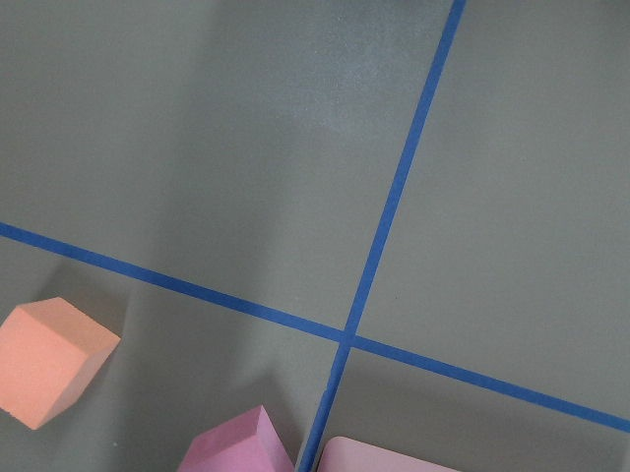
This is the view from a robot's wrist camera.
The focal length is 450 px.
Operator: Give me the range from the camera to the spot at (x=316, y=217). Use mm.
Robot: 369
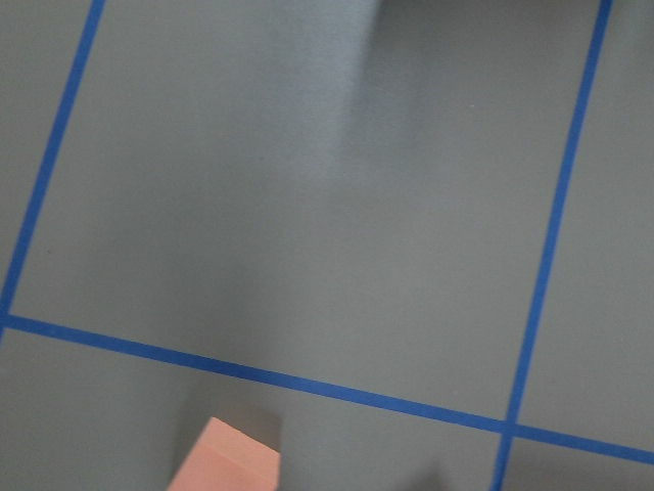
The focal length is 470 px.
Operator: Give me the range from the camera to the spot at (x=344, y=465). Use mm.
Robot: 362
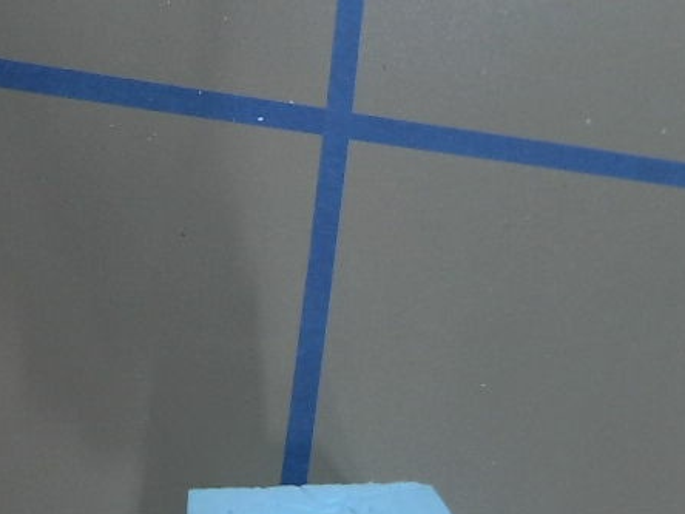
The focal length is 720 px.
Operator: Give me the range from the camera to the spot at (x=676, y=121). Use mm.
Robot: 292
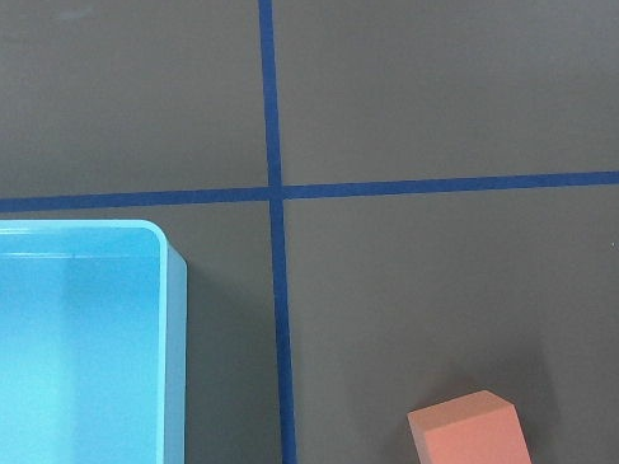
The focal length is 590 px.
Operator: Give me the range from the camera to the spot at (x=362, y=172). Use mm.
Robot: 438
